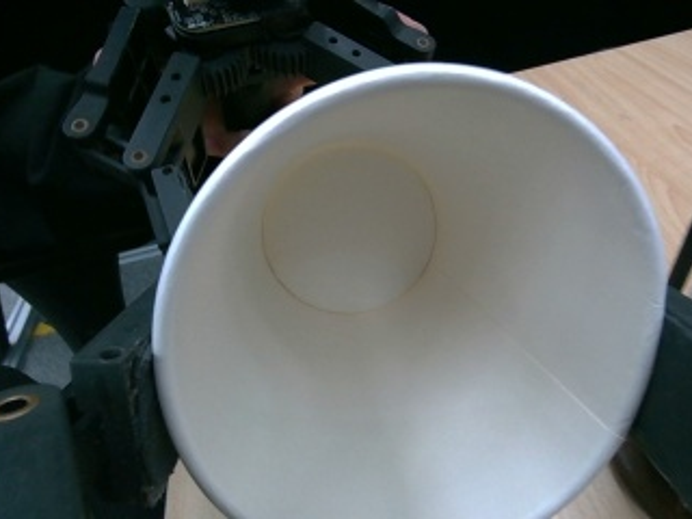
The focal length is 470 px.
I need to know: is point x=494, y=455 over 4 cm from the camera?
yes
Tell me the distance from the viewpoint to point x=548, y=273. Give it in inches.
3.3 in
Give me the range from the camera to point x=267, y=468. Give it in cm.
7.6 cm
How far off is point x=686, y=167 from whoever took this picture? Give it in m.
0.346 m
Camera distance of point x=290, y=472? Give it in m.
0.078 m
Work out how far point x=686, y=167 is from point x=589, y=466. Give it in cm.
36.4 cm
